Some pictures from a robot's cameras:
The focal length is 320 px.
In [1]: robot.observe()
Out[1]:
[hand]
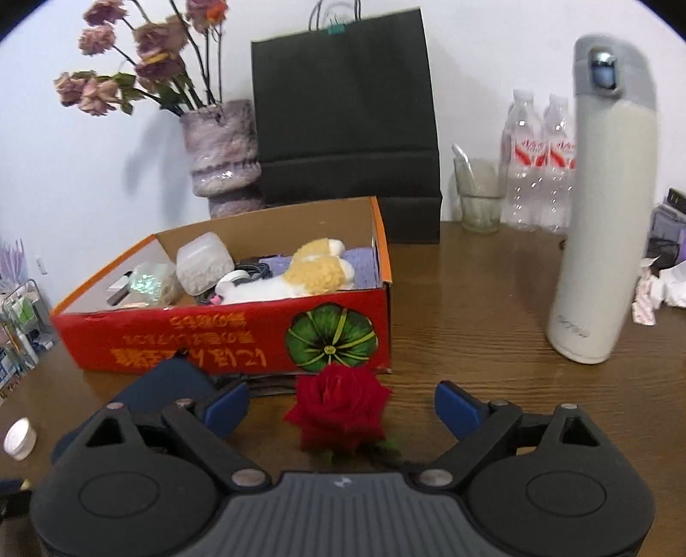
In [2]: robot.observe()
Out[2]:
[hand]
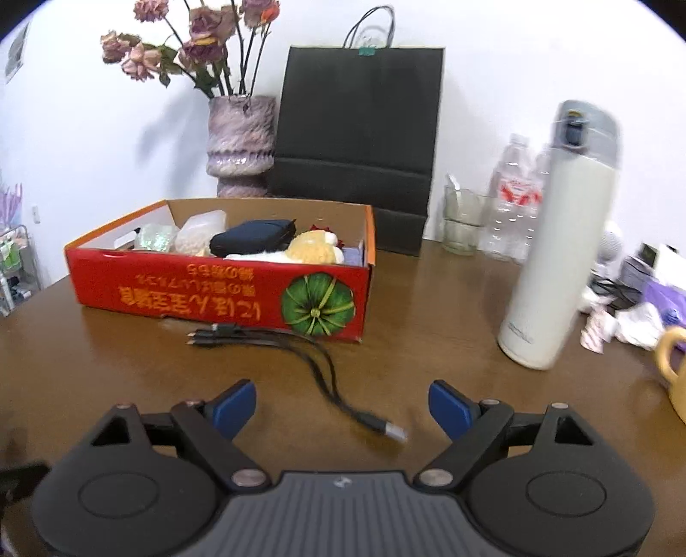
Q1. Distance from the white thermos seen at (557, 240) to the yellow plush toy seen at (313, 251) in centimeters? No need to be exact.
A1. 21

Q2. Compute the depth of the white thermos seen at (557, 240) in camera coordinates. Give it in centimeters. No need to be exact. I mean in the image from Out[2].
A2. 20

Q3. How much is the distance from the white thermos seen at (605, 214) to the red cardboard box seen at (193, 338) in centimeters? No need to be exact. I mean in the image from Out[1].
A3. 28

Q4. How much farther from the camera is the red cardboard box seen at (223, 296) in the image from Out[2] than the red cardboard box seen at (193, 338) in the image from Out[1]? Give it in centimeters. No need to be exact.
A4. 4

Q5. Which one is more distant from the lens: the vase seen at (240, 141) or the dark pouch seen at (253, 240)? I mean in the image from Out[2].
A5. vase

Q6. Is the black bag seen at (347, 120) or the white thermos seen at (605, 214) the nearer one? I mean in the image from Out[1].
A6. white thermos

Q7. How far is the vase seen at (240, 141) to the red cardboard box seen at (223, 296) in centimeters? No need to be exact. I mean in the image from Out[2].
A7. 34

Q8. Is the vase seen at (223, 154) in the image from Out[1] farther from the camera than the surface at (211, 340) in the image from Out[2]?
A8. Yes.

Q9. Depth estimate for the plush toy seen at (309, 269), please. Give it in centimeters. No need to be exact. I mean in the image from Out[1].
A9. 24

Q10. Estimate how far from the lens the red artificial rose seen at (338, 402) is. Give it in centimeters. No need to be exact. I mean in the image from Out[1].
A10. 16

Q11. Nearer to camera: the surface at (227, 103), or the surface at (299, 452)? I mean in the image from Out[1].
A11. surface at (299, 452)

